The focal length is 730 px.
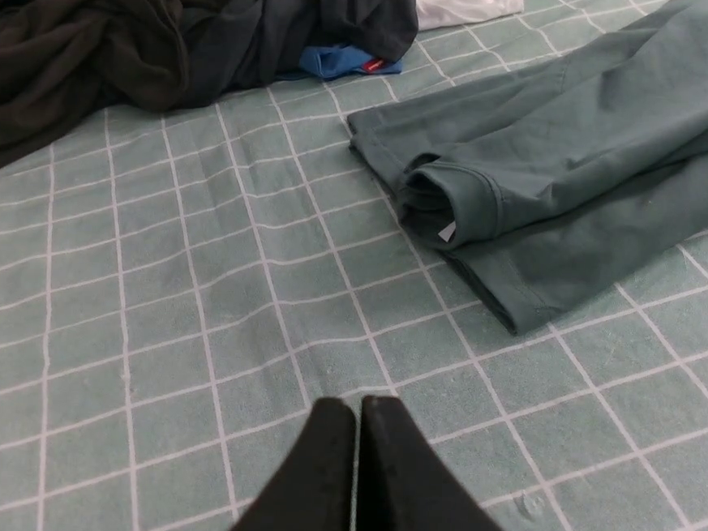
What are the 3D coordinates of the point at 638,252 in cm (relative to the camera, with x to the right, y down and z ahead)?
(15.9, -0.7, 41.4)

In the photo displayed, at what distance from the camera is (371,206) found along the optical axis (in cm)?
50.6

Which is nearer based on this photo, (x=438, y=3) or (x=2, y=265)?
(x=2, y=265)

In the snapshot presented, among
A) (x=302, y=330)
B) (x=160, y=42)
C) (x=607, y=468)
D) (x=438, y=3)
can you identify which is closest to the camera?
(x=607, y=468)

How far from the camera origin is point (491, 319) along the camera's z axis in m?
0.42

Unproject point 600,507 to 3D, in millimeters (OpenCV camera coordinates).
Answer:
(110, 108, 329)

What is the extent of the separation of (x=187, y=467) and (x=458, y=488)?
0.32 metres

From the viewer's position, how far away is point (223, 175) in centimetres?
55.4

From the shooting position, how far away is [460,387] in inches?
15.21

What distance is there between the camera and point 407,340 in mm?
414

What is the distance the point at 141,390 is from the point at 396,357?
0.15 metres

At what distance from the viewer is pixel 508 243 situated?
42.6 centimetres

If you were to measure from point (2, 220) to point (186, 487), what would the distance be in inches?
11.74

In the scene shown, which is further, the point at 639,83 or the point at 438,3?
the point at 438,3

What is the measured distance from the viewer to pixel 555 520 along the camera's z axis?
327mm

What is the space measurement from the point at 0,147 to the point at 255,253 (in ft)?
0.90

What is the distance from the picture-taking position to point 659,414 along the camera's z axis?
0.36 meters

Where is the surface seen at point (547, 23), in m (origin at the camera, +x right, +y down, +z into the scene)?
(0.172, -0.215, 0.656)

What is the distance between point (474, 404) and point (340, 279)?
125 mm

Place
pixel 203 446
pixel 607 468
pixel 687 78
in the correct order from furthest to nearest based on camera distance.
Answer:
pixel 687 78 → pixel 203 446 → pixel 607 468

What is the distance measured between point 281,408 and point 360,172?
0.685 ft

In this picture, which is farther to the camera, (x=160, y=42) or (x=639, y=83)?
(x=160, y=42)

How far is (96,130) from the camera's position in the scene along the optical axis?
0.63 metres
